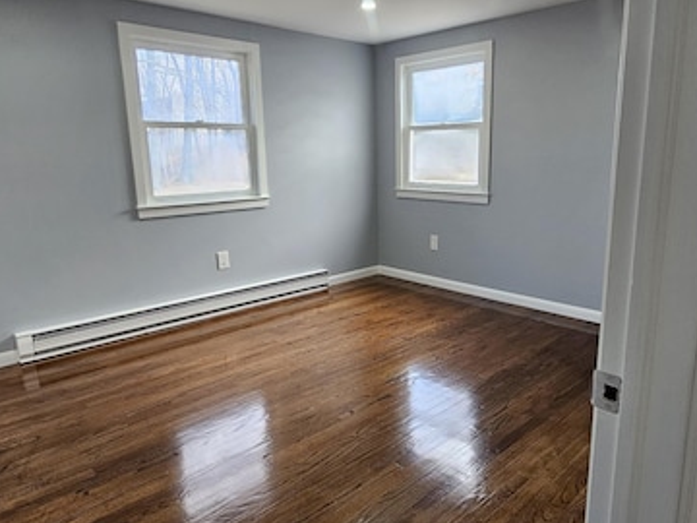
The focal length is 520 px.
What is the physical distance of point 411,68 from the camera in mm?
4390

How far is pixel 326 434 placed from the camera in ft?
7.47

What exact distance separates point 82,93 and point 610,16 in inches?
127

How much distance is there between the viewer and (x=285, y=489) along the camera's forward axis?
1.93m

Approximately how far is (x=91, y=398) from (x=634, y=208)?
9.06 ft

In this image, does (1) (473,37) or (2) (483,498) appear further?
(1) (473,37)

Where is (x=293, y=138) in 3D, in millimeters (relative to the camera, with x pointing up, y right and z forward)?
(990, -429, 4233)

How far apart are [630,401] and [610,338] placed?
87 mm

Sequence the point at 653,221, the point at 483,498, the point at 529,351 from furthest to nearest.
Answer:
the point at 529,351, the point at 483,498, the point at 653,221

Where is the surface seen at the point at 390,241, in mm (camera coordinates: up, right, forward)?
(192, 409, 4904)

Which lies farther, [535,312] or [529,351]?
[535,312]

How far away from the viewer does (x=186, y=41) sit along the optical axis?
3.55 metres

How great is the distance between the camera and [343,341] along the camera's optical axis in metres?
3.37

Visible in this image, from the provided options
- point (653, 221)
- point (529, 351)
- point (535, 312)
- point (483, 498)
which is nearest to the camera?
point (653, 221)

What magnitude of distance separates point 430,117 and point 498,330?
194cm

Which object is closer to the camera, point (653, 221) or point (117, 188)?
point (653, 221)

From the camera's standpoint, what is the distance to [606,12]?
10.2 ft

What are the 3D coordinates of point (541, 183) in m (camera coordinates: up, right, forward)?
(0.57, 1.40, 3.67)

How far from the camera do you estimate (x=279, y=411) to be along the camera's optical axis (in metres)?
2.50

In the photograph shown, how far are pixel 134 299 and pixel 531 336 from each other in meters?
2.63

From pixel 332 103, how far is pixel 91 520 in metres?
3.47

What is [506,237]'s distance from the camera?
156 inches

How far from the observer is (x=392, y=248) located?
4.90 m
